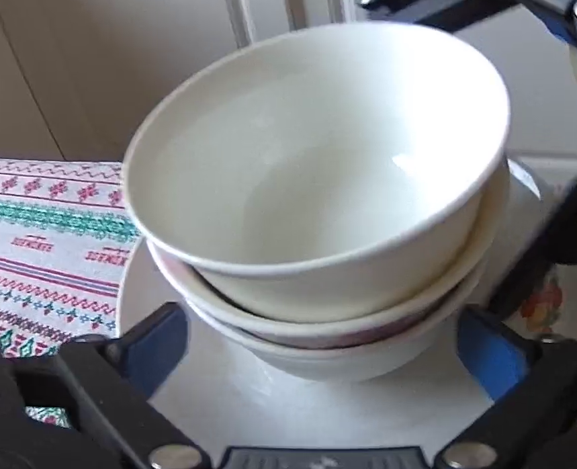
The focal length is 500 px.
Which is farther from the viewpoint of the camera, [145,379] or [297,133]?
[297,133]

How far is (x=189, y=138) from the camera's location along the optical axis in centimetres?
15.1

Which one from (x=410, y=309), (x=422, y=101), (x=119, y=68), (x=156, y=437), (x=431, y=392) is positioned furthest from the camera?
(x=119, y=68)

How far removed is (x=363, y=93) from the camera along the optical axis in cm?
16.4

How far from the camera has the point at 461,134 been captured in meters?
0.14

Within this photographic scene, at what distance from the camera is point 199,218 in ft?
0.47

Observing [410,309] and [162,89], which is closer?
[410,309]

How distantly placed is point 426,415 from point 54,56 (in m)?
0.98

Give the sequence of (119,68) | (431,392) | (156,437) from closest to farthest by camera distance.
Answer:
(156,437) < (431,392) < (119,68)

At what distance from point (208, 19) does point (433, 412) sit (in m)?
0.72

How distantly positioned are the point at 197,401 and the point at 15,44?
994 millimetres

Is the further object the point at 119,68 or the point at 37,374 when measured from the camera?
the point at 119,68

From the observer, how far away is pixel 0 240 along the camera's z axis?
0.31 m

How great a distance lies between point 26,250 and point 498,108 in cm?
28.9

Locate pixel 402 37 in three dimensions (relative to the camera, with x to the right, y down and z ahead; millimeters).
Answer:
(36, -64, 151)

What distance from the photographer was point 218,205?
0.494ft

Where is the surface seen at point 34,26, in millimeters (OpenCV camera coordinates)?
(-513, -398, 843)

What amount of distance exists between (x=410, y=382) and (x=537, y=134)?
71.1 centimetres

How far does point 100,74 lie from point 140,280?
32.41 inches

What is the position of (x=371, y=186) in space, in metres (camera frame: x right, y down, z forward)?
(0.027, -0.016, 0.162)

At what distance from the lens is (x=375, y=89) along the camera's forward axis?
0.16 meters

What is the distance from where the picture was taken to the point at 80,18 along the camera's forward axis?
0.80m

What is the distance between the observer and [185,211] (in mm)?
140
